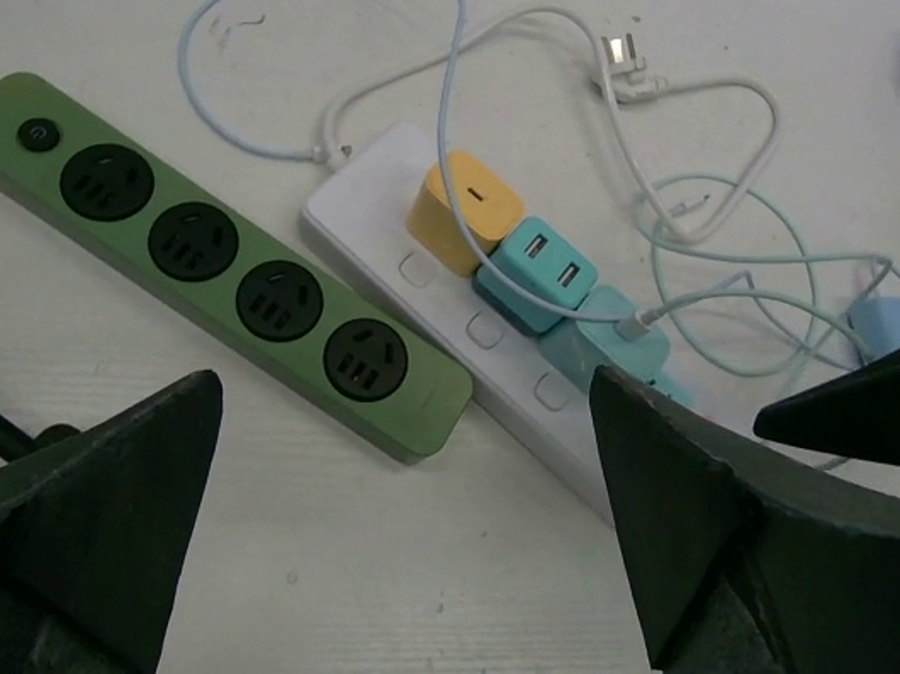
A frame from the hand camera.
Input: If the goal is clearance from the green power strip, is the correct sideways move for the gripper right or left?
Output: right
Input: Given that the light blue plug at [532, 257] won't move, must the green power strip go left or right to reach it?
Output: right
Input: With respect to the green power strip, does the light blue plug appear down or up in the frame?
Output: down
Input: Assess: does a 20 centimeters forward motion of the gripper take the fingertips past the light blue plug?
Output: Yep.
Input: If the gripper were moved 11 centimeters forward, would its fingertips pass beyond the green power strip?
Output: Nope.
